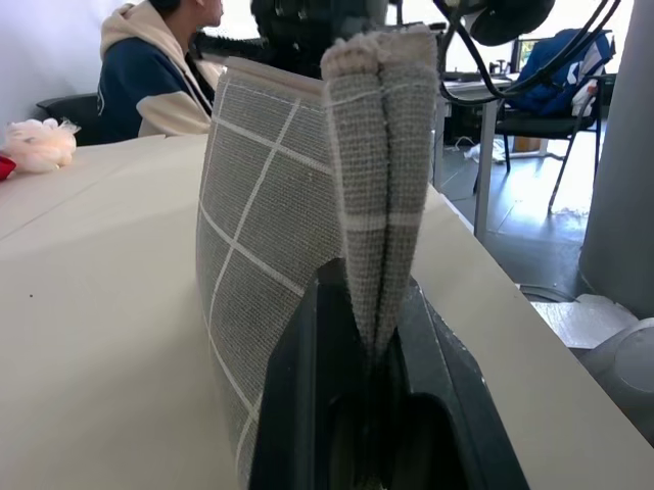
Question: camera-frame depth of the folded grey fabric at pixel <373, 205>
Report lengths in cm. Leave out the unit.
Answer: 6.2

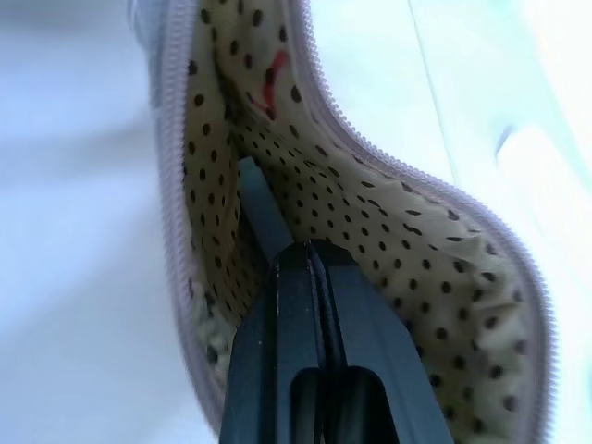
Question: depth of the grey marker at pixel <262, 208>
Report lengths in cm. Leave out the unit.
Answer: 13.1

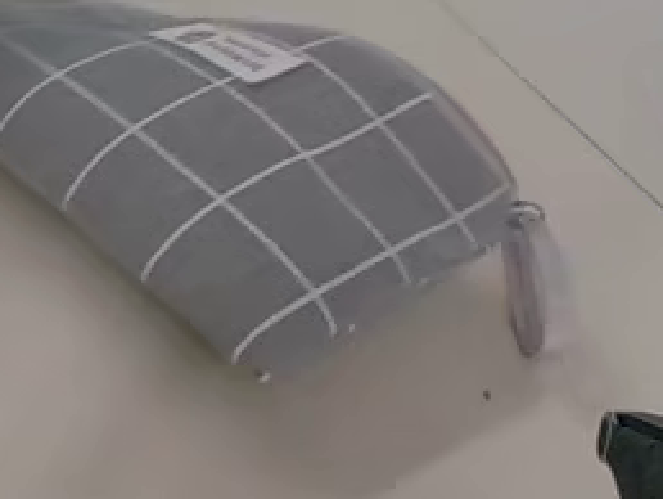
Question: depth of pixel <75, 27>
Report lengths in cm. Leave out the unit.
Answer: 34.8

